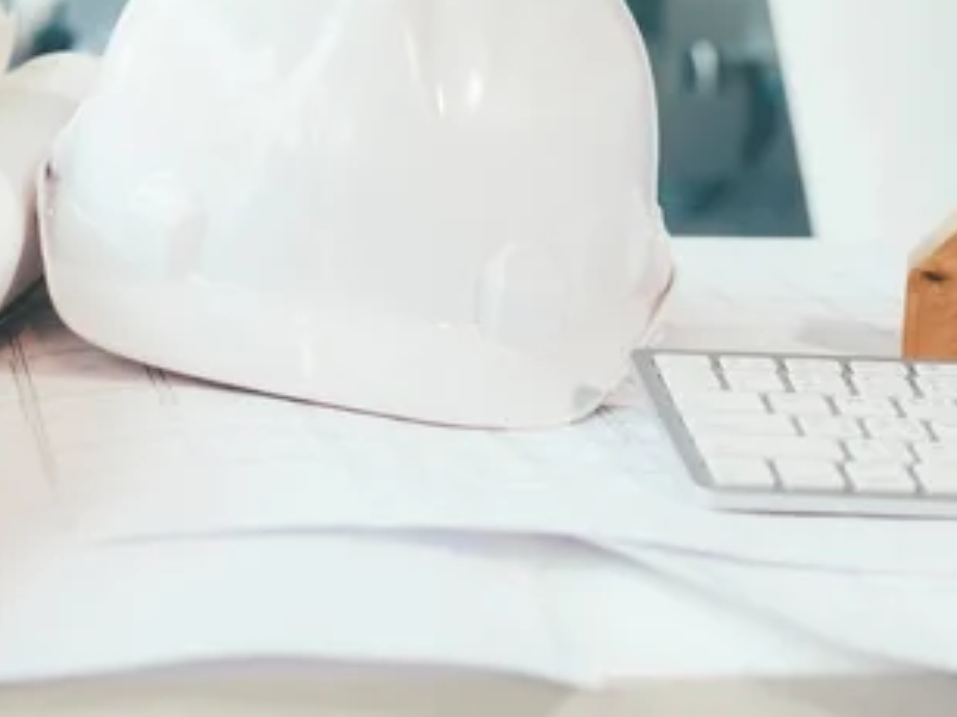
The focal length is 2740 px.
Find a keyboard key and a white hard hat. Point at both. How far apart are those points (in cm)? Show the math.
Keyboard key: pixel (771, 447), depth ≈ 98.1 cm
White hard hat: pixel (366, 160), depth ≈ 100.9 cm
Difference across the image ≈ 17.7 cm
Depth difference = 100.9 − 98.1 = 2.8 cm
Straight-line distance = √(difference across the image² + depth difference²) = √(17.7² + 2.8²) = 17.9 cm
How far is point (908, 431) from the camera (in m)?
0.990
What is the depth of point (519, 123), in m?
1.012
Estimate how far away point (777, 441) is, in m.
0.984
